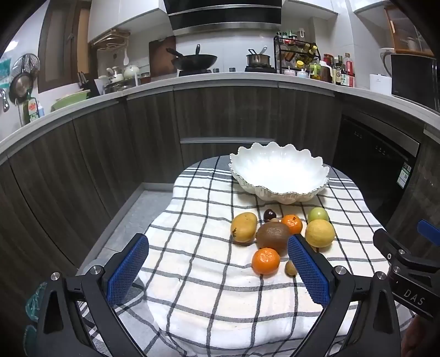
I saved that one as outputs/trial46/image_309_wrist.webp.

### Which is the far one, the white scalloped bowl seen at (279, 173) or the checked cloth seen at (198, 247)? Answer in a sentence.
Between the white scalloped bowl seen at (279, 173) and the checked cloth seen at (198, 247), the more distant from the lens is the white scalloped bowl.

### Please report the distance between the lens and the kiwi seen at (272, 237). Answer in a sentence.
The distance between the lens and the kiwi seen at (272, 237) is 0.264 metres.

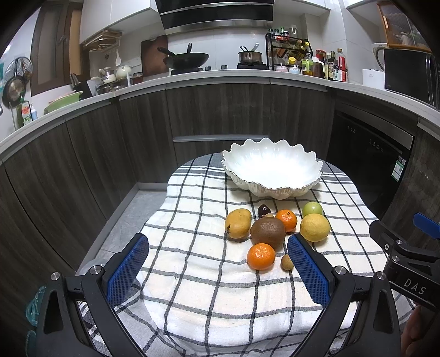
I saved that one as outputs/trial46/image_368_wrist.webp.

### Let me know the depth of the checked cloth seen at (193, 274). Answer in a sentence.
Looking through the camera, the checked cloth seen at (193, 274) is about 0.248 metres away.

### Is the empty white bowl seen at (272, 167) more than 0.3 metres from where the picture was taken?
Yes

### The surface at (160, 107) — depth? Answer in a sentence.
From the viewpoint of this photo, the surface at (160, 107) is 0.890 metres away.

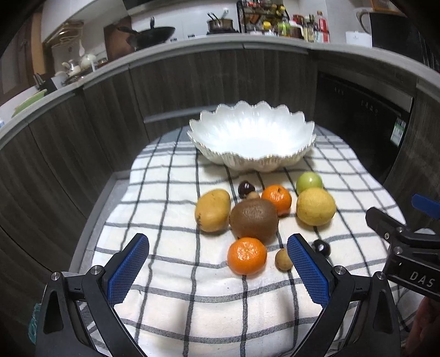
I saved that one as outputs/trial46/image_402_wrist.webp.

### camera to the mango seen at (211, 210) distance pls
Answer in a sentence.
The depth of the mango seen at (211, 210) is 0.223 metres.

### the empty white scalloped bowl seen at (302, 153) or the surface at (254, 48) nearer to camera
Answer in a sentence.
Between the empty white scalloped bowl seen at (302, 153) and the surface at (254, 48), the one more in the foreground is the empty white scalloped bowl seen at (302, 153).

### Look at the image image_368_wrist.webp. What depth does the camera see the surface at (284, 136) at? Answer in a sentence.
The surface at (284, 136) has a depth from the camera of 0.919 metres.

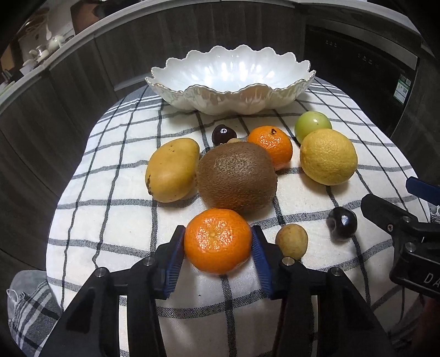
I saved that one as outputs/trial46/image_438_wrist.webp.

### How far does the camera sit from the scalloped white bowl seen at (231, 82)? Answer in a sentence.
Judging by eye, the scalloped white bowl seen at (231, 82) is 0.302 metres from the camera.

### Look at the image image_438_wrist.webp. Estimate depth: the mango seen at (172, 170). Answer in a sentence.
The distance from the camera to the mango seen at (172, 170) is 0.133 metres.

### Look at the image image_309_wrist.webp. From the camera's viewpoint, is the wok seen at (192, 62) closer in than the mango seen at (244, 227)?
No

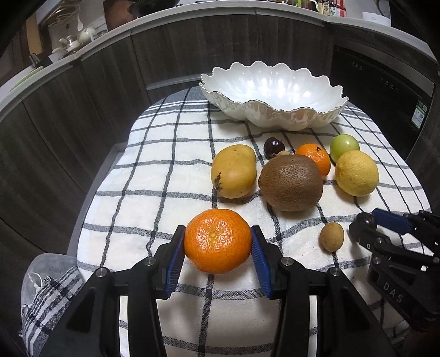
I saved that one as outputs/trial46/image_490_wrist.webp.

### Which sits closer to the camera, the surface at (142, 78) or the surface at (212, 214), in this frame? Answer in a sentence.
Of the surface at (142, 78) and the surface at (212, 214), nearest the camera position is the surface at (212, 214).

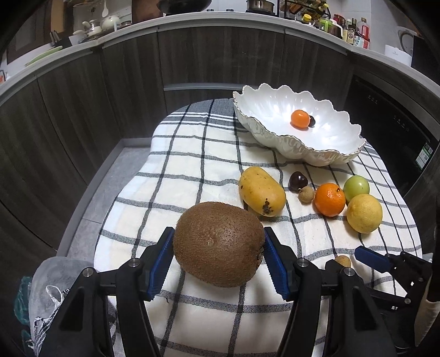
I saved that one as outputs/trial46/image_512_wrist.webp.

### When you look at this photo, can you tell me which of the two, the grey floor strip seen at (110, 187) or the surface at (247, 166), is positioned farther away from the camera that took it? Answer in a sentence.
For the grey floor strip seen at (110, 187) versus the surface at (247, 166), the deeper object is the grey floor strip seen at (110, 187).

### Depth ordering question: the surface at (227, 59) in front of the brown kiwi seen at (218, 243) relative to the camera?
No

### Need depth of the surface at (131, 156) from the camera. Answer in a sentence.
Looking through the camera, the surface at (131, 156) is about 1.020 metres away.

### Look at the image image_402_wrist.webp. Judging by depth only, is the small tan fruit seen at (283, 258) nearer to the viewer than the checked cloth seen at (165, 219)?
Yes

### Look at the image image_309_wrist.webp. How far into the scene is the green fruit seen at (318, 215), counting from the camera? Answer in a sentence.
From the lens, the green fruit seen at (318, 215) is about 0.301 metres away.

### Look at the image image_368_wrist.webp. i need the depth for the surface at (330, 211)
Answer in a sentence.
The photo places the surface at (330, 211) at a depth of 0.345 metres.

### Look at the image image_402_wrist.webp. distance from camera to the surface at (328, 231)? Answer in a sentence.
Measured from the camera, the surface at (328, 231) is 0.209 metres away.

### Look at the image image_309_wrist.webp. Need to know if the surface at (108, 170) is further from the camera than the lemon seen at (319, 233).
Yes

